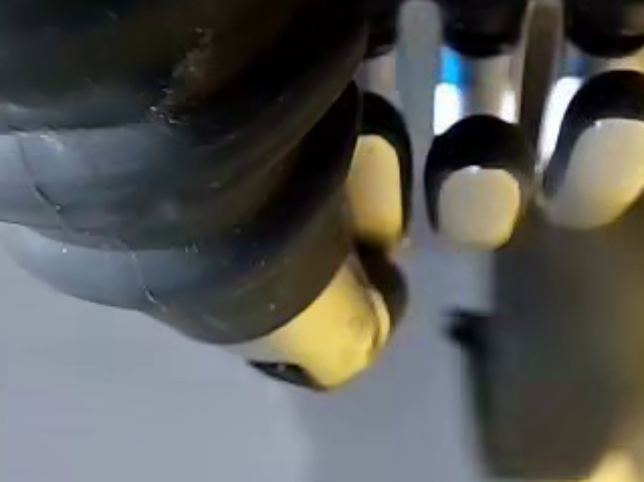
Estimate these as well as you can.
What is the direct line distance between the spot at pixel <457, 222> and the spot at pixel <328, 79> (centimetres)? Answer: 7.0 centimetres
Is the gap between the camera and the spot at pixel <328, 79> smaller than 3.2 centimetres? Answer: no
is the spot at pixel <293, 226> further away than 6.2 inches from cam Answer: no
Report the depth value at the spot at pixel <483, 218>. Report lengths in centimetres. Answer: 12.6 centimetres
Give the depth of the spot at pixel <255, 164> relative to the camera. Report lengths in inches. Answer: 2.5 inches
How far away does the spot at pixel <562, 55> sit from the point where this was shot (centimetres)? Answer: 11.4 centimetres
